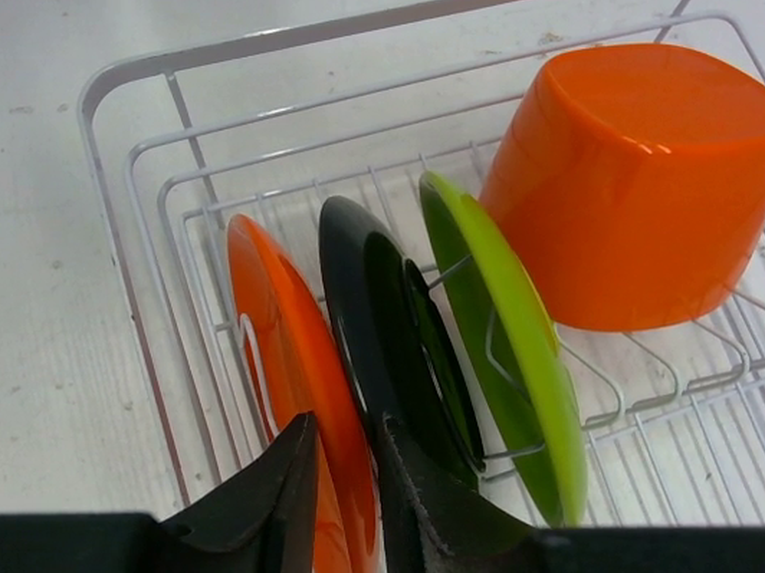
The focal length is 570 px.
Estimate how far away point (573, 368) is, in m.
0.30
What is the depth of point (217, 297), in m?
0.30
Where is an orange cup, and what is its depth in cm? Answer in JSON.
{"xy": [633, 180], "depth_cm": 19.3}
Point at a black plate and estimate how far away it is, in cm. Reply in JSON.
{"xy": [400, 362], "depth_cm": 16.1}
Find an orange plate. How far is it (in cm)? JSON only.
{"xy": [304, 371], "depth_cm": 15.4}
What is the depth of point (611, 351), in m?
0.31
